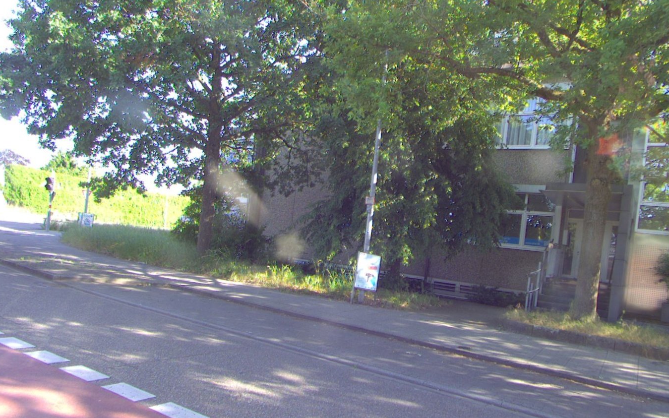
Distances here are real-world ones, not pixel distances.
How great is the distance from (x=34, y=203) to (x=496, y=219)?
6373 centimetres

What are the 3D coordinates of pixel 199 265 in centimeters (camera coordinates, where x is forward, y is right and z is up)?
(1595, -439, -176)

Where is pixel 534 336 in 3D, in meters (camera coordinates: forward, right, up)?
(9.69, 4.09, -2.51)

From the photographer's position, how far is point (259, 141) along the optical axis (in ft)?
75.7

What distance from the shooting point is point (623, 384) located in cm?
687

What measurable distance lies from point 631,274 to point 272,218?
16175 millimetres

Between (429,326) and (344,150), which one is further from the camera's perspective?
(344,150)

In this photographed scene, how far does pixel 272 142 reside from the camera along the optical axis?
23.4 m

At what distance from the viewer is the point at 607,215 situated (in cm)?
1028

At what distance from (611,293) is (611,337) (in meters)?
6.36

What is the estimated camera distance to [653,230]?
17776mm

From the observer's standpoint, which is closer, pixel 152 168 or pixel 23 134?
pixel 23 134

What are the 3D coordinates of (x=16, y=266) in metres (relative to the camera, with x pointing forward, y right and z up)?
(12.29, -7.89, -1.38)

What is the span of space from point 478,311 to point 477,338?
5.45 metres

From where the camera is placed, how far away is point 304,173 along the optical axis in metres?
22.4

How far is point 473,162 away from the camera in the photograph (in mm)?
14215

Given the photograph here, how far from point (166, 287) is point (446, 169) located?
9.41 meters

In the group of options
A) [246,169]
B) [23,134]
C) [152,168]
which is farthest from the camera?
[246,169]

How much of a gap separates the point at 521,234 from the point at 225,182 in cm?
1318

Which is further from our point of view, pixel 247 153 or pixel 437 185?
pixel 247 153

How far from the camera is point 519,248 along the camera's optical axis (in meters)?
18.8

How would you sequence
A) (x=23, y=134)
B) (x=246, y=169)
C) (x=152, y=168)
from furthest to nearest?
1. (x=246, y=169)
2. (x=152, y=168)
3. (x=23, y=134)

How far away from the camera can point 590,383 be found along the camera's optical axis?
22.5ft
